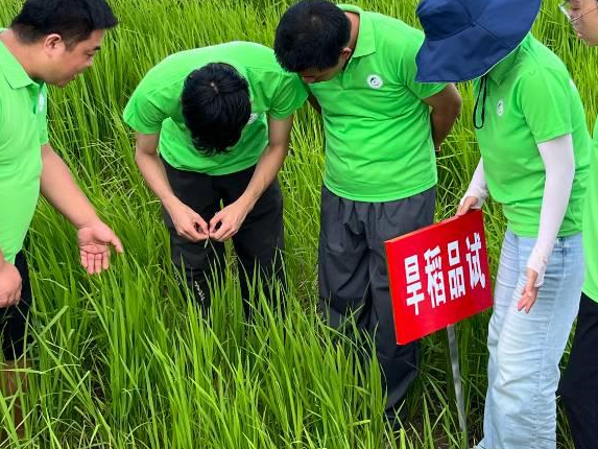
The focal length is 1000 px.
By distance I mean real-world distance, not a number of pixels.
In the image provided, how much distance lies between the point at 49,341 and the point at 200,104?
0.71 meters

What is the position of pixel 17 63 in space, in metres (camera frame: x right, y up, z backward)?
(-0.61, 0.35, -2.16)

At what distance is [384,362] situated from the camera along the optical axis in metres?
2.73

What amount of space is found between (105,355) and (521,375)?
1080 mm

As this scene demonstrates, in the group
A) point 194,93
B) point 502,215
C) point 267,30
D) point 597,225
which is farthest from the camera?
point 267,30

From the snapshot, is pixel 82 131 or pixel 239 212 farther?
pixel 82 131

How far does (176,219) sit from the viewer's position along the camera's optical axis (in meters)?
2.77

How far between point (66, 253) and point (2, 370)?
24.5 inches

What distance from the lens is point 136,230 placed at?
317 centimetres

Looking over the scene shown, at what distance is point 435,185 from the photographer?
2755mm

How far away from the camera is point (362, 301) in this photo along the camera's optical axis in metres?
2.79

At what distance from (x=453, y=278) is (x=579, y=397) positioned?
0.44 metres

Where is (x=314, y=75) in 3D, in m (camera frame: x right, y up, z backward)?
(0.04, 0.37, -2.47)

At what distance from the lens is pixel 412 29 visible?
103 inches

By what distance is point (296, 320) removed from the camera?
8.68 ft

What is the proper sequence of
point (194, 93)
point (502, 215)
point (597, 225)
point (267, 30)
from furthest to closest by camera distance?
point (267, 30) > point (502, 215) > point (194, 93) > point (597, 225)

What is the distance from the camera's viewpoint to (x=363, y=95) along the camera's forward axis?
8.43ft

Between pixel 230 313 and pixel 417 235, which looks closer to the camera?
pixel 417 235

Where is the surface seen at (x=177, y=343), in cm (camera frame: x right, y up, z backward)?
(-32, -31, -266)

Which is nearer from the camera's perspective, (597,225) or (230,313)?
(597,225)

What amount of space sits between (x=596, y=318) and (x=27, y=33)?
4.42 feet

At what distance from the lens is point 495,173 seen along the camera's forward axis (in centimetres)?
236

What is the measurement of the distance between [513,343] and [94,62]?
260 centimetres
